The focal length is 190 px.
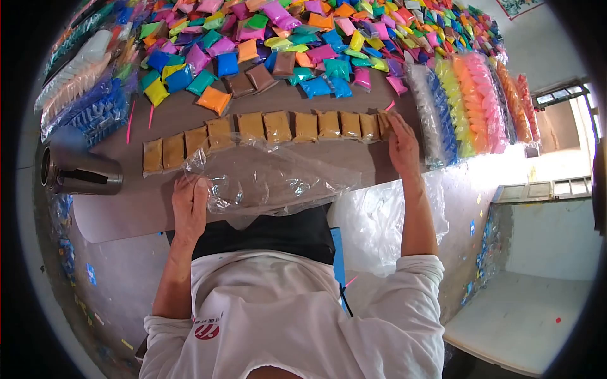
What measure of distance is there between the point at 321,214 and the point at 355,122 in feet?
0.767

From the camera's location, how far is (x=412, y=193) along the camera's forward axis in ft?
1.222

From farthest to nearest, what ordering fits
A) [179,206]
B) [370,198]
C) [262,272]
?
[370,198]
[262,272]
[179,206]

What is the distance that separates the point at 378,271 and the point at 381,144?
1.442ft

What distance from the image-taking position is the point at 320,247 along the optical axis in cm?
45.6

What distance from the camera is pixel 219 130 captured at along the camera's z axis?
0.327 meters

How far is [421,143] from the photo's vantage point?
469 mm

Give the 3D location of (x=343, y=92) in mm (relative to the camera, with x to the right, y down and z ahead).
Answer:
(70, -217, 405)

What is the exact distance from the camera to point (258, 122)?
352 mm

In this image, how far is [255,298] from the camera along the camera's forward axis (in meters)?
0.271

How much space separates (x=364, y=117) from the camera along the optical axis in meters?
0.417

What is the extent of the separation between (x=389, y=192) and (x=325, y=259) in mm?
304

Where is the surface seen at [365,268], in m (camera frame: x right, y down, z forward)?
(0.193, 0.302, 0.649)

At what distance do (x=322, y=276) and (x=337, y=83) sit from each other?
1.432 feet

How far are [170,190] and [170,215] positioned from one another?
49 mm

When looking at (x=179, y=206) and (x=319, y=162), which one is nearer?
(x=179, y=206)

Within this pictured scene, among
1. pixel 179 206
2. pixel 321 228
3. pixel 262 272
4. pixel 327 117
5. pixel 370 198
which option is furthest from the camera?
pixel 370 198

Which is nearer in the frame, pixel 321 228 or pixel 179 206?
pixel 179 206

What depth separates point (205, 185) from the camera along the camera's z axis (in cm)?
28.4

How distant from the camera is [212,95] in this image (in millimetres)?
314

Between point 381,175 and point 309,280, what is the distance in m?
0.280

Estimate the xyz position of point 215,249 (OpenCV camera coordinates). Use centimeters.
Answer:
(-23.1, 14.9, 40.3)
